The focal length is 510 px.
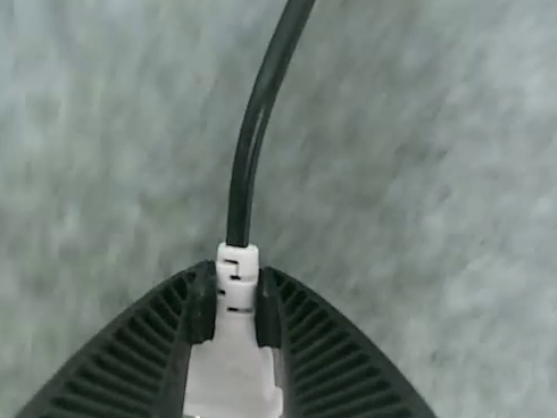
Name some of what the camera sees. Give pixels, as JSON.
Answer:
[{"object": "white plug", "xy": [235, 357]}]

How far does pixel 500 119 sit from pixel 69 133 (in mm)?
122

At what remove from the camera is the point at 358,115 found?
145mm

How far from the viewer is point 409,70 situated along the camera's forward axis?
0.147m

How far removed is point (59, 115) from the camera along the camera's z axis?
129 millimetres

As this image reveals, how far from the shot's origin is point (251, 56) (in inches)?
5.41

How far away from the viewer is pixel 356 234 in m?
0.148

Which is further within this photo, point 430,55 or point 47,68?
point 430,55

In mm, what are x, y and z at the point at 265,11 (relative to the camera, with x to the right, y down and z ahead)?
(-4, -53, 137)

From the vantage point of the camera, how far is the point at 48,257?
13.2 centimetres

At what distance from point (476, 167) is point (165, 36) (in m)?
0.097

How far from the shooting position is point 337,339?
0.099 meters

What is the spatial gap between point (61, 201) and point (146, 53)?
44mm

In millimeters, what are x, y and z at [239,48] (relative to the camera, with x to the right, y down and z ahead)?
(-11, -43, 137)

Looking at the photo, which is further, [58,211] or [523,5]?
[523,5]

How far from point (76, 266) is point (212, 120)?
0.052m

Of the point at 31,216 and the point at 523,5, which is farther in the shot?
the point at 523,5

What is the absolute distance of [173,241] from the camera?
13.8 centimetres
